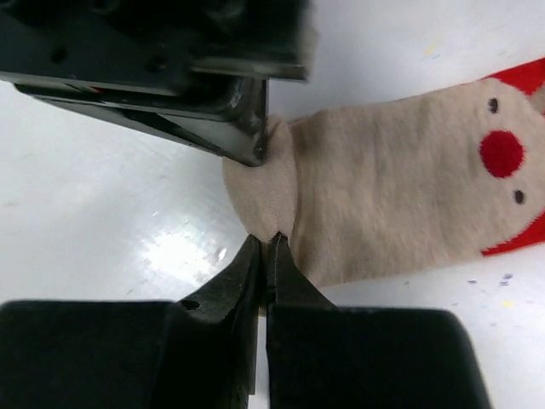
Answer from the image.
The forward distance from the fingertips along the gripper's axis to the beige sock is 23 millimeters.
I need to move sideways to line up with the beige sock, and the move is 62 millimeters right.
